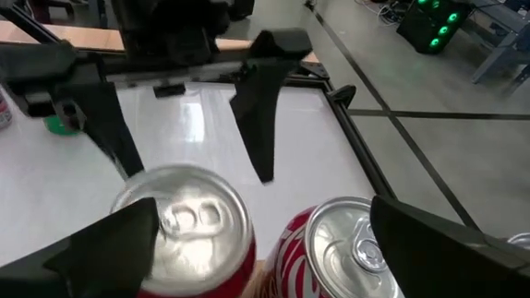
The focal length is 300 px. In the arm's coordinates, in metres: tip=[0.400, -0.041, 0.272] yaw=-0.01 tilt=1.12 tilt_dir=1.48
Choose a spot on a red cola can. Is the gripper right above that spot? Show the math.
Red cola can: at (194, 285)
Going straight down, the gripper lands: below the image
Error right in the image ≈ -0.022 m
Error up in the image ≈ -0.024 m (measured in the arm's xy plane; from this camera angle, the point appears above the landing spot)
Image right, in the arm's axes = (cos(yaw), sin(yaw)) = (cos(-0.01), sin(-0.01)) = (1.000, -0.010)
Image up, in the arm's axes = (-sin(yaw), cos(yaw)) = (0.010, 1.000)
Move = error right × image right + error up × image up = -0.022 × (1.000, -0.010) + (-0.024) × (0.010, 1.000) = (-0.022, -0.024) m
Target = tip + move = (0.400, -0.041) + (-0.022, -0.024) = (0.378, -0.065) m
Length of the move = √((-0.022)² + (-0.024)²) = 0.033 m
Lined up (within 0.02 m)? 0.033 ≥ 0.02, so no
